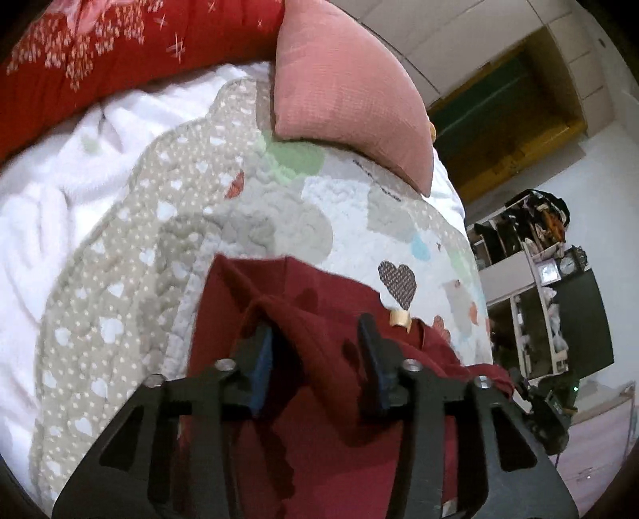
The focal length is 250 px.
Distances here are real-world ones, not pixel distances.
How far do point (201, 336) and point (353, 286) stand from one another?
152mm

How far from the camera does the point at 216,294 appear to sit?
0.15 meters

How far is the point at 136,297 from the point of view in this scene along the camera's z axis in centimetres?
12.7

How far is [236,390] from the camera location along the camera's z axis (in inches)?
2.69

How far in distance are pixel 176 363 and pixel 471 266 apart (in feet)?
2.12

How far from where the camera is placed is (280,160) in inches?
9.87

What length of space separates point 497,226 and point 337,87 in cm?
223.6

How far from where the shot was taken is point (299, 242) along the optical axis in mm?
237

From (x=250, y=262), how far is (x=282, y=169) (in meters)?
0.13

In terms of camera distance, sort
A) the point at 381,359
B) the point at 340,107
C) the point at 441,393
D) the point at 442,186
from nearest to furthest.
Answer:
1. the point at 441,393
2. the point at 381,359
3. the point at 340,107
4. the point at 442,186

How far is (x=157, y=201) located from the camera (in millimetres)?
155

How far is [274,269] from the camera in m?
0.18

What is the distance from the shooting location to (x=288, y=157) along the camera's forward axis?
25.9cm

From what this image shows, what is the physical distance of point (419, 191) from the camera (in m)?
0.49

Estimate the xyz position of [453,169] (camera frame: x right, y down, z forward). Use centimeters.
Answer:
(164.6, -110.7, 248.1)

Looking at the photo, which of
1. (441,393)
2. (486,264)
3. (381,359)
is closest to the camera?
(441,393)

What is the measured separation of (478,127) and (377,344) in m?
3.29

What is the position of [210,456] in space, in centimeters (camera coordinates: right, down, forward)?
(-2.5, 4.6, 4.1)

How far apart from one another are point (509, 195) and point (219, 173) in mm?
2645

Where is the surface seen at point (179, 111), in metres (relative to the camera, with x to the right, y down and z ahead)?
(-0.147, -0.162, 0.200)

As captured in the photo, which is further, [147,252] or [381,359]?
[147,252]

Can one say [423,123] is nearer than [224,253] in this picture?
No

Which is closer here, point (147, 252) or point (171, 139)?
point (147, 252)
